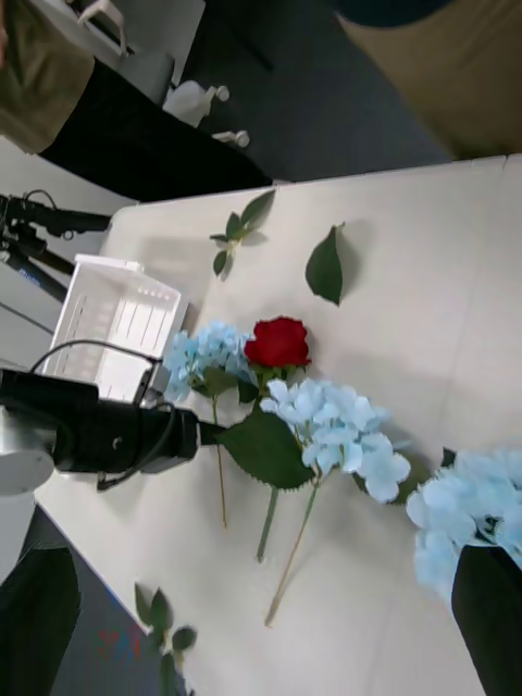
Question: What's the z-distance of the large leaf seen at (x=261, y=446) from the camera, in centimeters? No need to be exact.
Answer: 43 cm

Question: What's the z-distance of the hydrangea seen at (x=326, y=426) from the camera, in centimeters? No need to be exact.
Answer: 40 cm

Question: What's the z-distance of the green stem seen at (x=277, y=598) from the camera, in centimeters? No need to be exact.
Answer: 51 cm

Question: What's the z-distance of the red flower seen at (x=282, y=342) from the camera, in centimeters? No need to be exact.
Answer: 53 cm

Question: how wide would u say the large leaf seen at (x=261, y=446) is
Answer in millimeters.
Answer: 61 mm

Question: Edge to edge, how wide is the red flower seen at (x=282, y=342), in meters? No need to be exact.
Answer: 0.08 m

